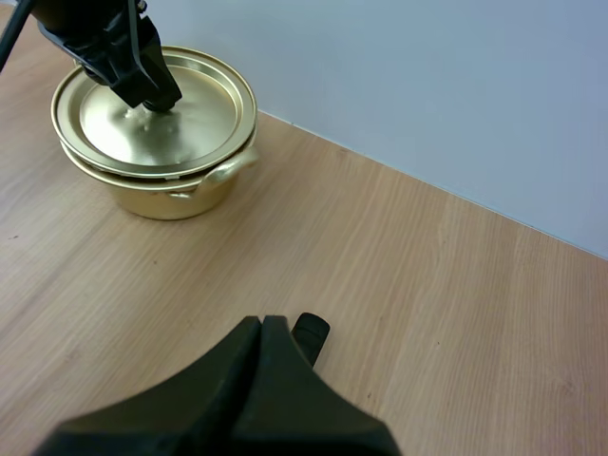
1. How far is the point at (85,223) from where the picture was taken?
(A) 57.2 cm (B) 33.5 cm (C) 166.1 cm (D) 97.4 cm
B
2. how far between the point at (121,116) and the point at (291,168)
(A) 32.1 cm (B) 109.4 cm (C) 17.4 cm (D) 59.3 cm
C
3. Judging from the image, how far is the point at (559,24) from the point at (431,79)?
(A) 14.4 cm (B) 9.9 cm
B
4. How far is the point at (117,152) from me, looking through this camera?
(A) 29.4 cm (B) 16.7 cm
A
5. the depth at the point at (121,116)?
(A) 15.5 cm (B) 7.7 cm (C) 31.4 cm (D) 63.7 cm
C
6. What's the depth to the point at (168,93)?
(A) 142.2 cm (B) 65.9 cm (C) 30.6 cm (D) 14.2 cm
C
